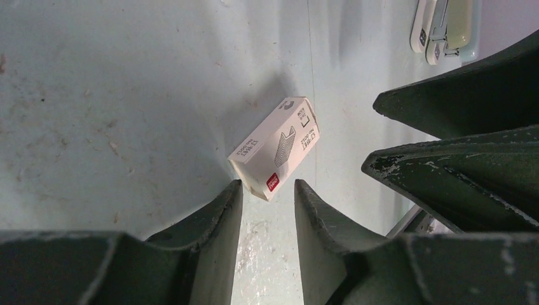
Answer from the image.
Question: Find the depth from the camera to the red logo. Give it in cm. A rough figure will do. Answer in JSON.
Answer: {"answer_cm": 15}

